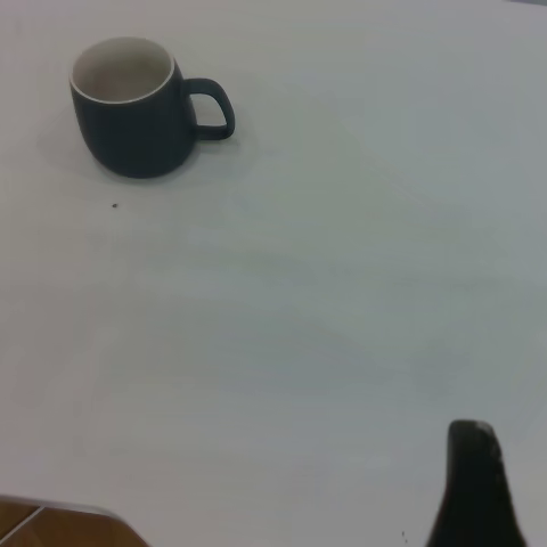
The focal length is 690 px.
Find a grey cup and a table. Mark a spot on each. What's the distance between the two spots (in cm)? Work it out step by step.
Grey cup: at (133, 115), depth ≈ 54.2 cm
Table: at (455, 250), depth ≈ 57.9 cm
Gap across the image ≈ 27.5 cm
Depth gap = 57.9 − 54.2 = 3.7 cm
Total distance = √(gap across the image² + depth gap²) = √(27.5² + 3.7²) = 27.7 cm
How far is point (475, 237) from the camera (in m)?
0.586
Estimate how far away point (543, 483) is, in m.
0.480
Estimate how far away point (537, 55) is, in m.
0.708
